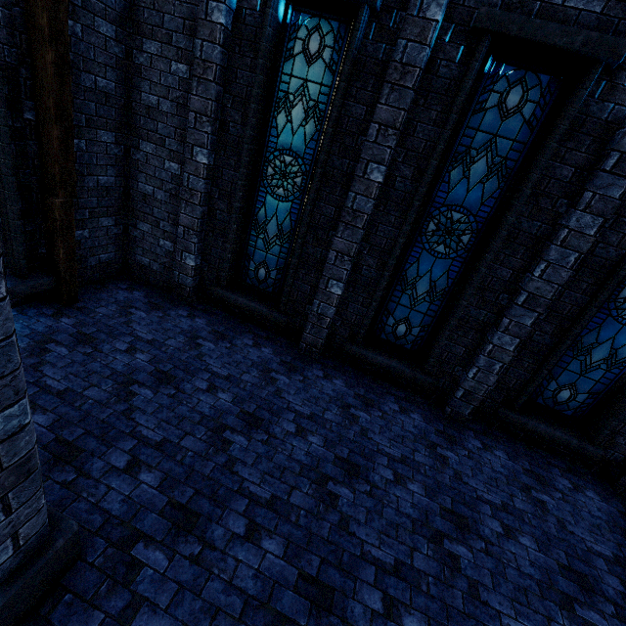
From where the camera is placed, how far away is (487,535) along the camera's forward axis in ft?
13.0

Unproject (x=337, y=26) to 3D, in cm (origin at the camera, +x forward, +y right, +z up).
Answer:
(463, 37, 423)

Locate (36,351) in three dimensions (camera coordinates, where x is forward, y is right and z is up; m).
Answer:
(4.46, -3.94, -0.55)

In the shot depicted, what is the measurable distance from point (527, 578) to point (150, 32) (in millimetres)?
9250

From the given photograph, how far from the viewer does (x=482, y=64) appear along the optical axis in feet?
14.0

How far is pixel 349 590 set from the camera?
9.98 ft

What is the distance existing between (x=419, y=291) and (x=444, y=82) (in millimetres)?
3106

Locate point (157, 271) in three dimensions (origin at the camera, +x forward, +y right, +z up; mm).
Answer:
(6719, -3328, 892)

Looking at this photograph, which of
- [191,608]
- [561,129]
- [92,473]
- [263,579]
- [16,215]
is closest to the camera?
[191,608]

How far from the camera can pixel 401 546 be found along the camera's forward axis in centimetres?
355

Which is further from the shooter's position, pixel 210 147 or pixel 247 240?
pixel 247 240

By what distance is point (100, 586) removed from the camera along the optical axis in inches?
101

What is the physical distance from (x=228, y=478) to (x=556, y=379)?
5.63 m

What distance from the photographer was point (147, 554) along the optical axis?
284 cm

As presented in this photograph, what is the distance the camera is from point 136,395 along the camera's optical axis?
169 inches

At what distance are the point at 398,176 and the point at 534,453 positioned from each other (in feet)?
17.8

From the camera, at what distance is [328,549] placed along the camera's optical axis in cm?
330

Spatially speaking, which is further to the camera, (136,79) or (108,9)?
(136,79)

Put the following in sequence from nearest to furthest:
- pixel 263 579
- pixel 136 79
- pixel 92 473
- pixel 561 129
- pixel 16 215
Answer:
pixel 263 579 < pixel 92 473 < pixel 561 129 < pixel 16 215 < pixel 136 79

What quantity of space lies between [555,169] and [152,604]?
6595mm

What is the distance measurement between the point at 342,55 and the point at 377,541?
259 inches

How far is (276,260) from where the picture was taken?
248 inches

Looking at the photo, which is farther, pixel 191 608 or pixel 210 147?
pixel 210 147
